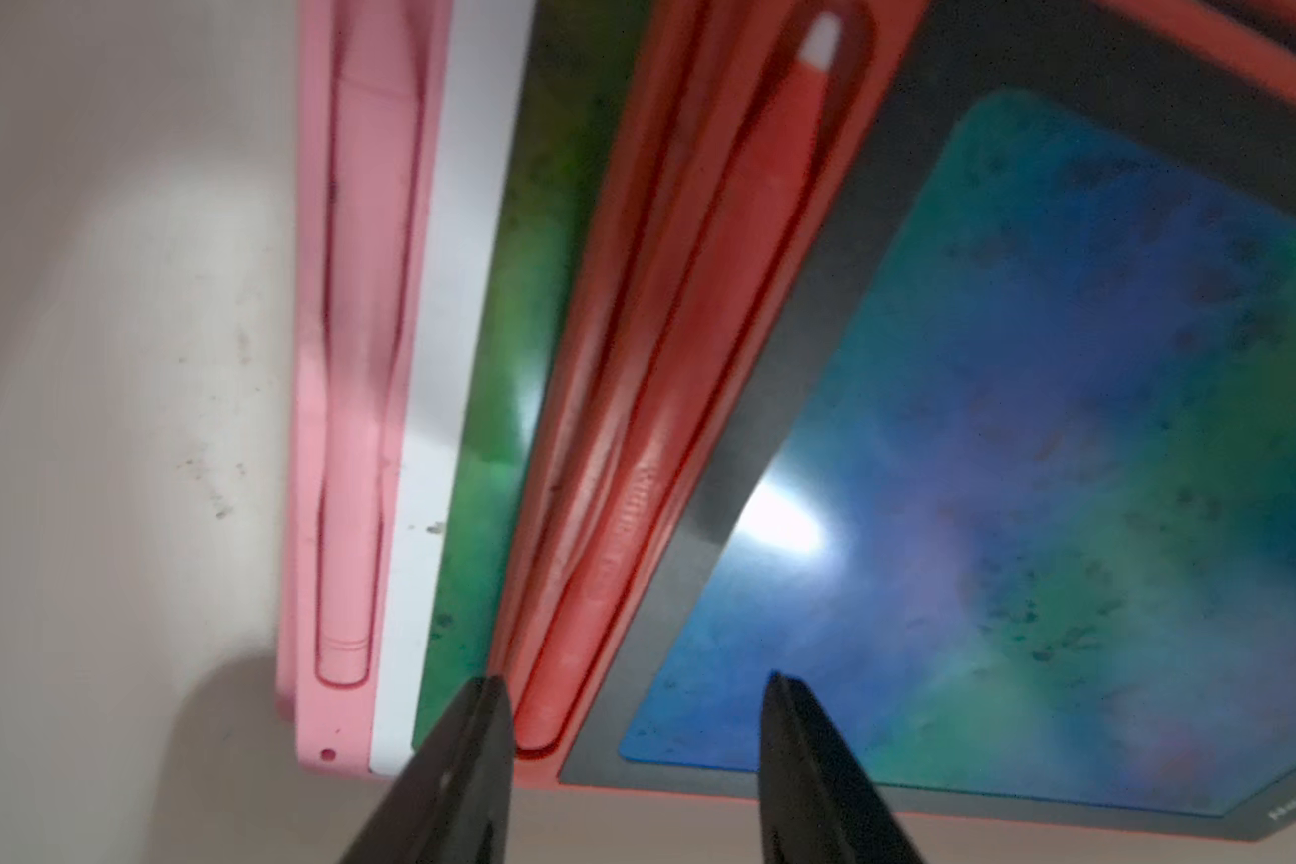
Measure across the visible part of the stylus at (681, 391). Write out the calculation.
True size ≈ 13.1 cm
Edge pixels: (538, 750), (832, 14)
Size in the image = √((832 − 538)² + (750 − 14)²) = 793 px
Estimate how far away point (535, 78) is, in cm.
8.0
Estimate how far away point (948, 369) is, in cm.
9.7
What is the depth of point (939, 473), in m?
0.11
